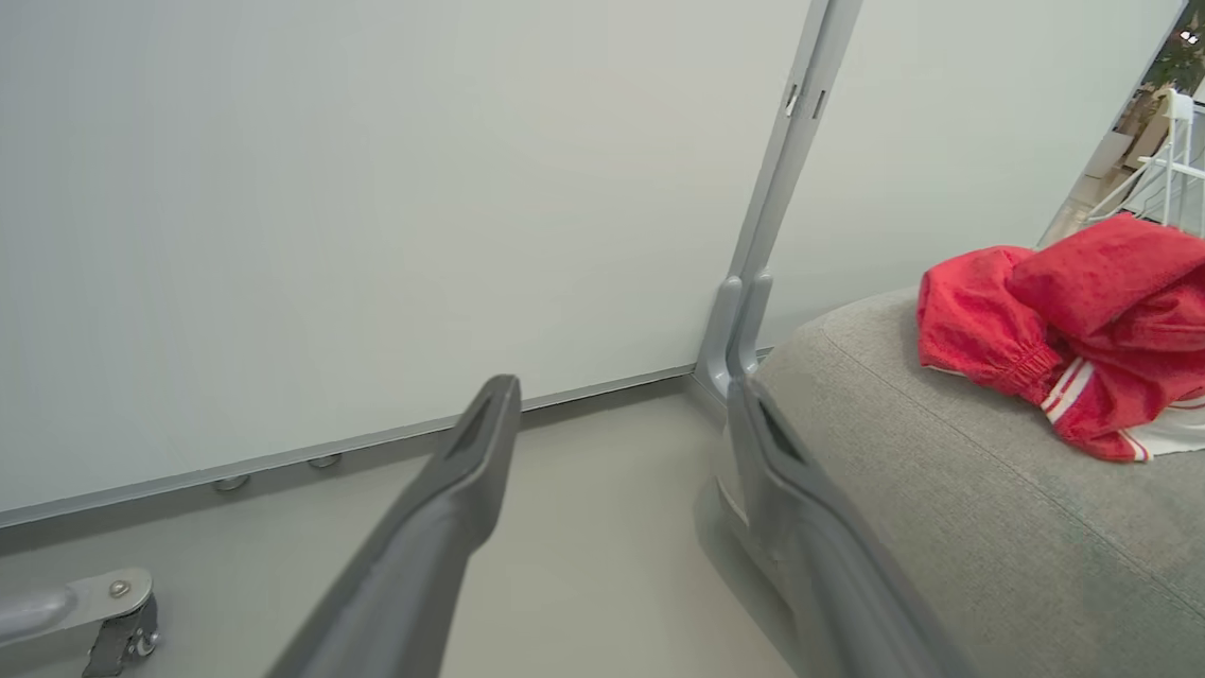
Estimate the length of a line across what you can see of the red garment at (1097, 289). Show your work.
Real size ≈ 14.8 cm
Endpoints: (1036, 404), (1135, 219)
Size in pixels = √((1135 - 1036)² + (404 - 219)²) = 210 px
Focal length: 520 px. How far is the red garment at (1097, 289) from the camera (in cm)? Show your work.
Distance from the camera = focal length · real size / size in pixels = 520 · 14.8 / 210 = 36.6 cm
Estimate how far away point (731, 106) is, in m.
0.613
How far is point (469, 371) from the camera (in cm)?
64.1
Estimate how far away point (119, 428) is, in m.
0.468
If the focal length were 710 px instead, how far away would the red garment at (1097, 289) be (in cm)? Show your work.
Distance from the camera = focal length · real size / size in pixels = 710 · 14.8 / 210 = 50.0 cm
